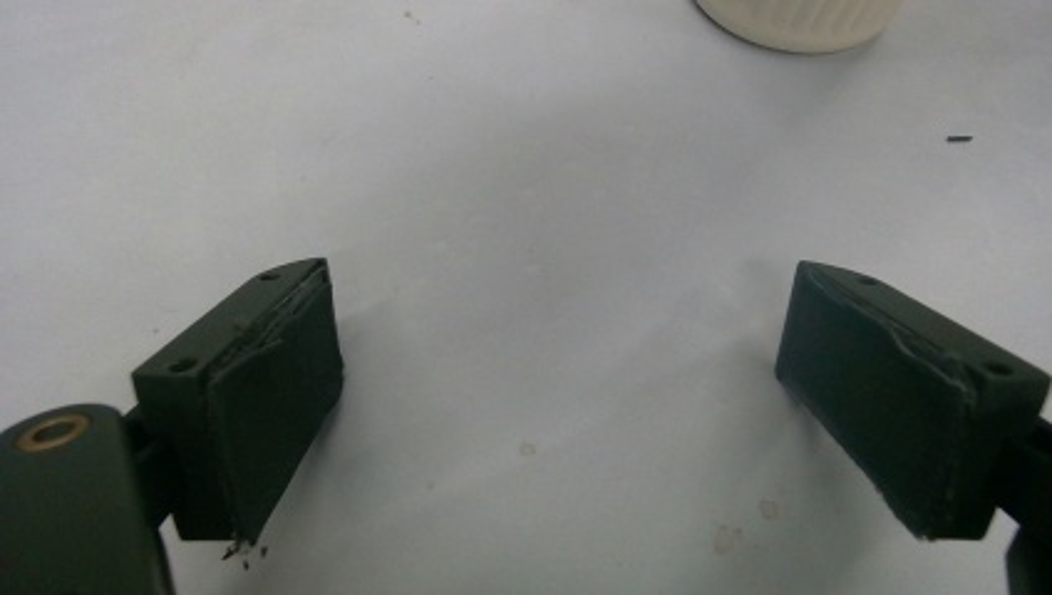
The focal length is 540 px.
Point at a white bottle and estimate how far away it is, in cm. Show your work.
Location: (795, 26)
Edge pixels: (723, 26), (884, 26)
Size in the image = 884 - 723 = 161 px
Real size: about 4.0 cm
Depth = focal length * real size / size in the image = 540 * 4.0 / 161 = 13.4 cm
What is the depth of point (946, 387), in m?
0.061
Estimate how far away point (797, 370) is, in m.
0.089
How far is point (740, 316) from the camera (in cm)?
10.8
